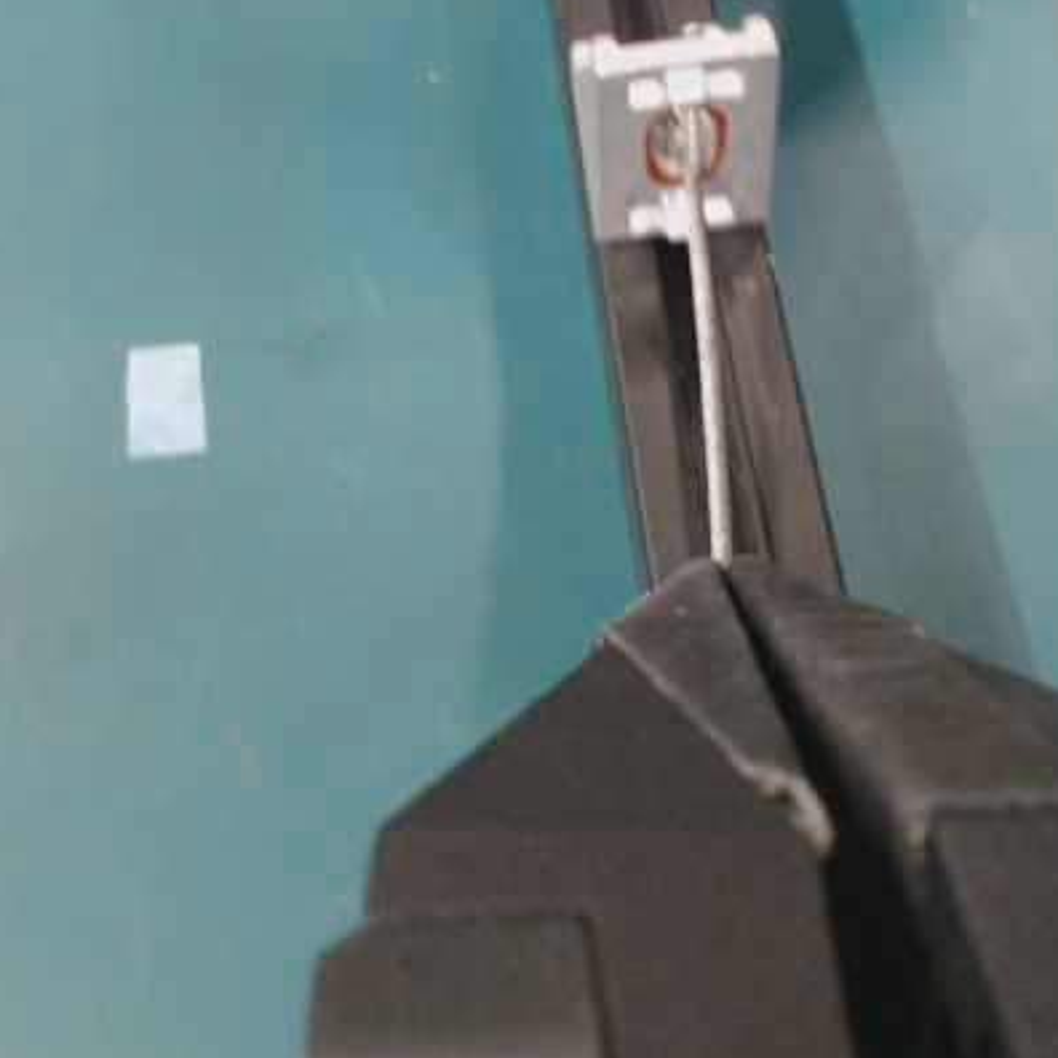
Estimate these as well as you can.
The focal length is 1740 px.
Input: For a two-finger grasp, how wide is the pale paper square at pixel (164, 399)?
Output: ~0.011 m
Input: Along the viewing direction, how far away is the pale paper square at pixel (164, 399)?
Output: ~0.239 m
